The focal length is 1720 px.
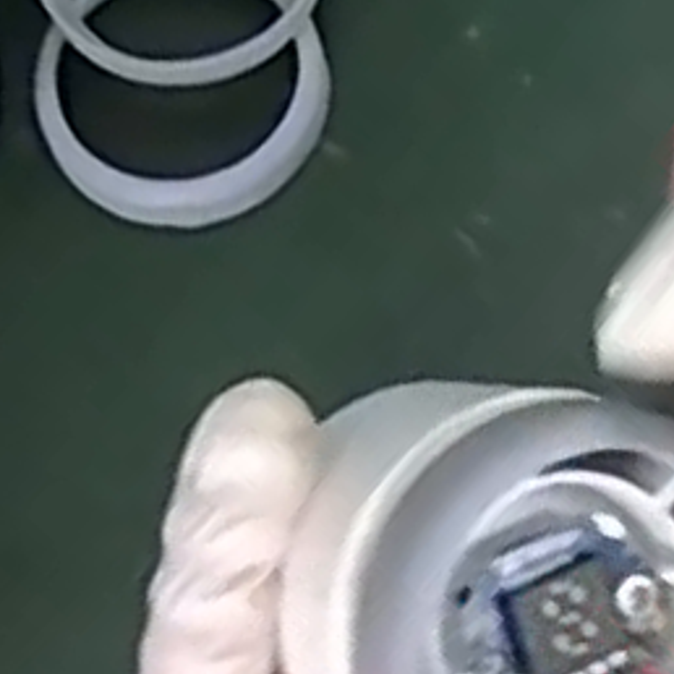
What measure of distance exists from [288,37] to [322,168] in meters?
0.027

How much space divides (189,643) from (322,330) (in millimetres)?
128

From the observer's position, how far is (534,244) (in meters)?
0.345

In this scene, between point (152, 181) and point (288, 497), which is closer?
point (288, 497)

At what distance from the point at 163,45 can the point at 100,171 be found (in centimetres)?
2.9

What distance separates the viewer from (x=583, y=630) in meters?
0.216

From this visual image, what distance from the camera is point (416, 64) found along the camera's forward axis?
36.4cm

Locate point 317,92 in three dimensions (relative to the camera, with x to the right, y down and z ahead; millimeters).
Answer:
(-4, -50, 360)

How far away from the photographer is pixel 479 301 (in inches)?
13.40

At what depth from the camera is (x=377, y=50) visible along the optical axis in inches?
14.36

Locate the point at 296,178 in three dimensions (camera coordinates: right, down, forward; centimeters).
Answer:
(-0.8, -3.2, 35.7)

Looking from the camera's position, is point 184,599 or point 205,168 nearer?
point 184,599

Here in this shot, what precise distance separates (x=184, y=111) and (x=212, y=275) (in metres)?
0.035

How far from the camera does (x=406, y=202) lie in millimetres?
353

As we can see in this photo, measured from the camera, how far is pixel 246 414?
0.230 meters

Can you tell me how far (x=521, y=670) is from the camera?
214 mm

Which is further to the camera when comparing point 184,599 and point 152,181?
point 152,181

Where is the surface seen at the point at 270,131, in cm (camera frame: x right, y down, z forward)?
(-1.3, -4.2, 35.7)

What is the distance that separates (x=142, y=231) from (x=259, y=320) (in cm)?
3.0

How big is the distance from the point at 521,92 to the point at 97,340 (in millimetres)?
102

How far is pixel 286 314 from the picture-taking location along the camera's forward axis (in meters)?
0.346
